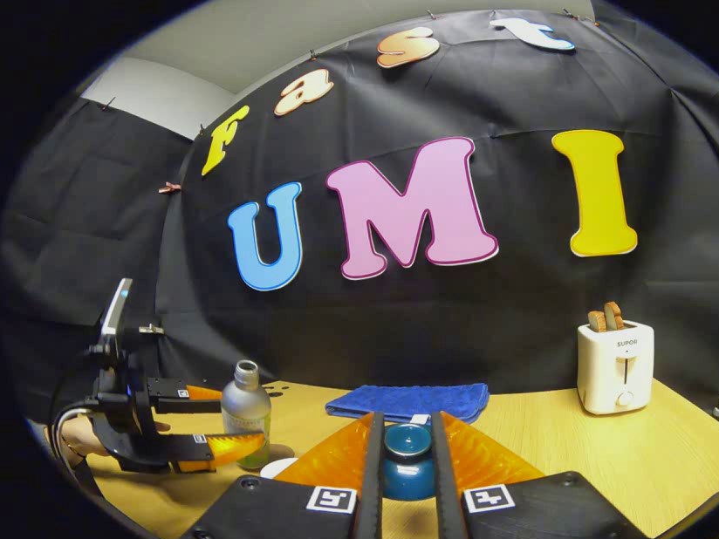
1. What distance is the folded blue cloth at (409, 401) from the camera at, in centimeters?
58.4
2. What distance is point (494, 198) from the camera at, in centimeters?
53.6
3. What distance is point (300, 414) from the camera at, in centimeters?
61.9
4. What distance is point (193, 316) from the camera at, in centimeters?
109.7
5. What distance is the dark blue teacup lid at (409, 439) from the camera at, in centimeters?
10.1
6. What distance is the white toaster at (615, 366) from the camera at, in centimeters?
26.9
